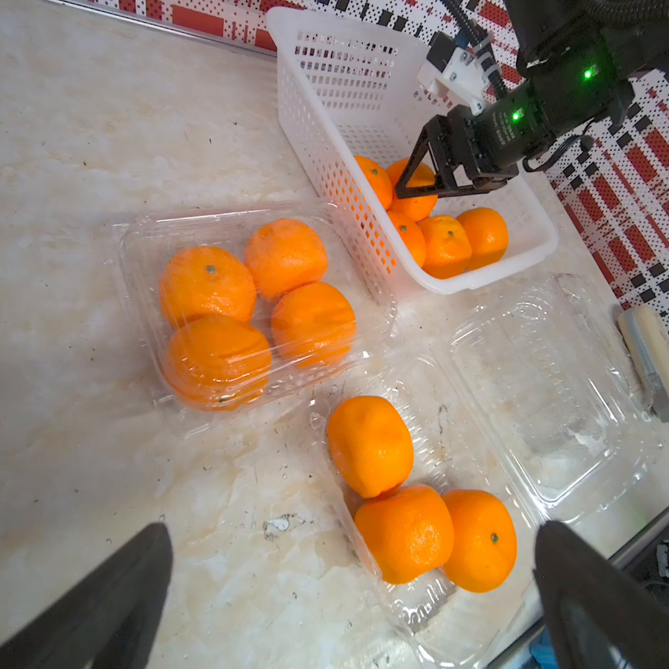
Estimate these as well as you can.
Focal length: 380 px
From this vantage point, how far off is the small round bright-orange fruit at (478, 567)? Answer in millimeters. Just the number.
294

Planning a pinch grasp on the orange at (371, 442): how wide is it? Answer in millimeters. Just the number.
61

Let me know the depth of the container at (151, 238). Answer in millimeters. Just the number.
341

